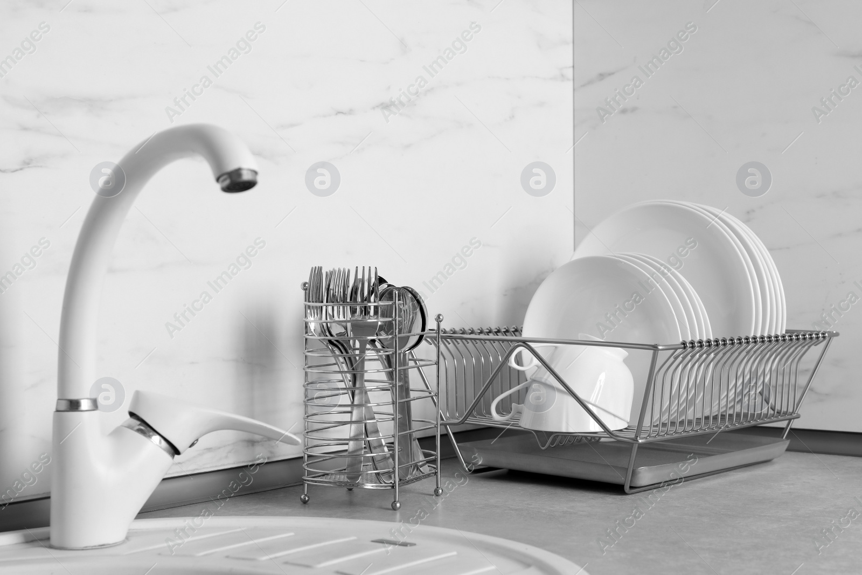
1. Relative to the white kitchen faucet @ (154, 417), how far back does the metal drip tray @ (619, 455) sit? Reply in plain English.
The camera's distance to the metal drip tray @ (619, 455) is greater than its distance to the white kitchen faucet @ (154, 417) by 1.0 feet.
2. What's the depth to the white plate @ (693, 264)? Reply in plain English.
The distance between the lens and the white plate @ (693, 264) is 4.4 feet.
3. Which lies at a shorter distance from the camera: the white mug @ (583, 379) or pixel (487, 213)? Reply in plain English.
Between the white mug @ (583, 379) and pixel (487, 213), the lens is nearest to the white mug @ (583, 379).
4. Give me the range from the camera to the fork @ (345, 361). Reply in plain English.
The estimated depth of the fork @ (345, 361) from the camera is 3.8 feet.
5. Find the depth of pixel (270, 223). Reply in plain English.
From where the picture was taken, pixel (270, 223) is about 4.0 feet away.
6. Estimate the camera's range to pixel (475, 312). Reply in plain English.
The estimated depth of pixel (475, 312) from the camera is 4.7 feet.
